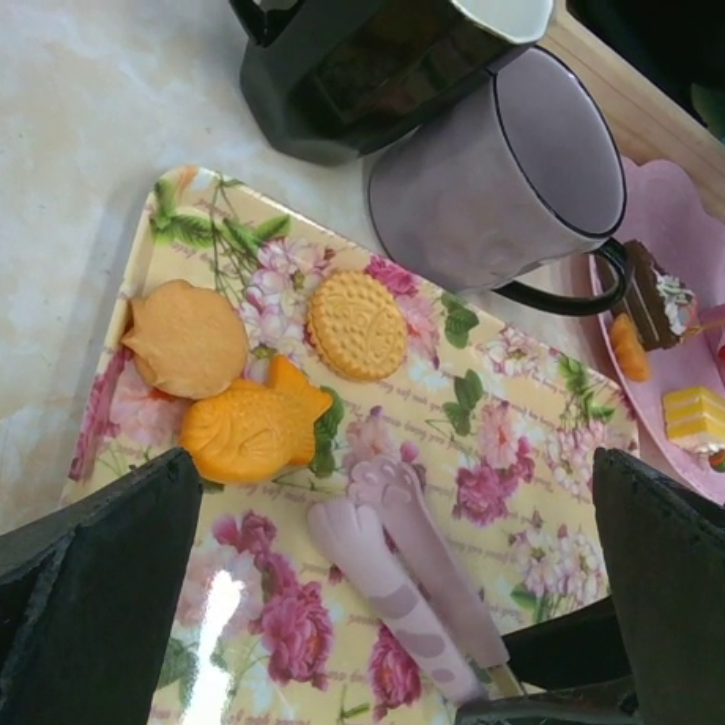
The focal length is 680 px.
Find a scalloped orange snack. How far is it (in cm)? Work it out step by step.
Location: (246, 432)
Opposite edges: (233, 382), (282, 467)
Span in the image = sqrt((282 - 233)**2 + (467 - 382)**2) = 98 px
Real span ~ 3.4 cm
Depth = focal length * real span / span in the image = 680 * 3.4 / 98 = 23.6 cm
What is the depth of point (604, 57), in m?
0.418
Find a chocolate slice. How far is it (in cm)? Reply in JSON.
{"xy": [659, 298], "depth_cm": 41.4}
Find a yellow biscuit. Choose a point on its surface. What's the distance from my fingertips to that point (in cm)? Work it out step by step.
Where the fingertips would meet: at (394, 467), depth ~ 14.9 cm
Yellow biscuit: at (356, 323), depth ~ 28.0 cm
Forward = object depth - fingertip depth = 28.0 - 14.9 = 13.1 cm
Right of the fingertips ~ -1.5 cm
Down from the fingertips ~ -4.2 cm
Distance = sqrt(forward**2 + right**2 + down**2) = sqrt(13.1**2 + (-1.5)**2 + (-4.2)**2) = 13.8 cm
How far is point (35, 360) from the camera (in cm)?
21.0
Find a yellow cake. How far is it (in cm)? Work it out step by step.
Location: (705, 421)
Opposite edges: (706, 453), (708, 390)
Span in the image = sqrt((708 - 706)**2 + (453 - 390)**2) = 63 px
Real span ~ 4.1 cm
Depth = focal length * real span / span in the image = 680 * 4.1 / 63 = 44.3 cm
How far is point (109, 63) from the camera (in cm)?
25.4
